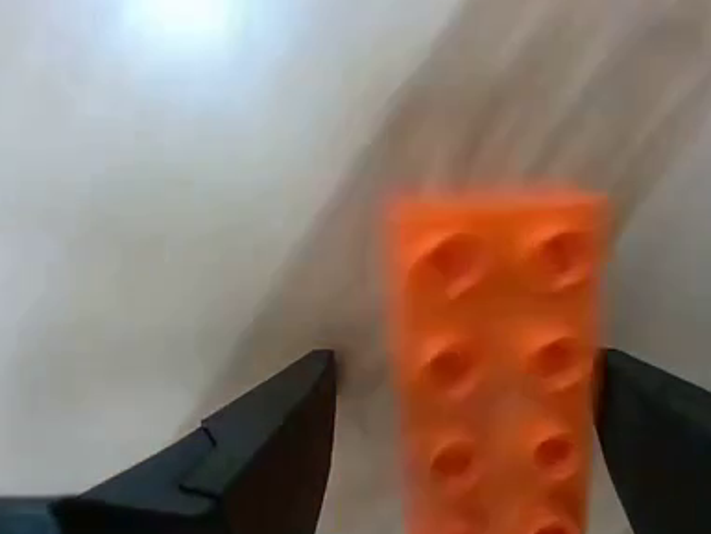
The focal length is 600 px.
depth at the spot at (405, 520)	0.123 m
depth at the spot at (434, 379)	0.092 m
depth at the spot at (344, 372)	0.113 m
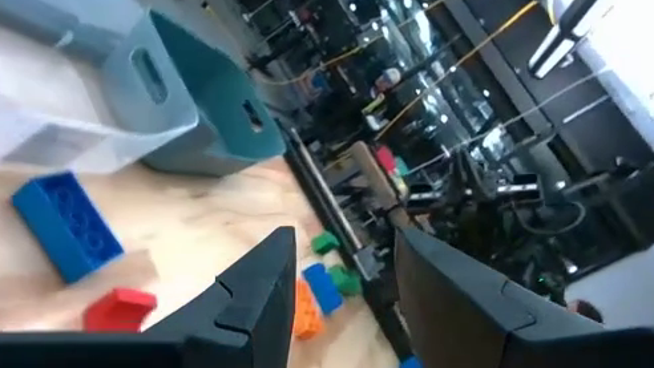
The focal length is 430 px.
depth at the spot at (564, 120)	3.665 m
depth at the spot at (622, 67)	3.321 m
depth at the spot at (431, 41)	3.679 m
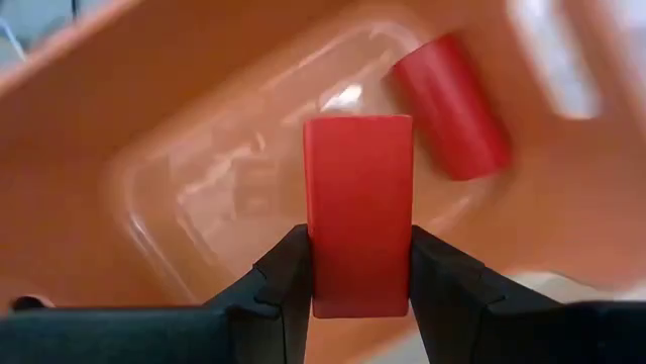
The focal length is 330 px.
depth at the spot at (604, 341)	0.036 m
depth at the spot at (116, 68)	0.110 m
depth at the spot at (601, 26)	0.093 m
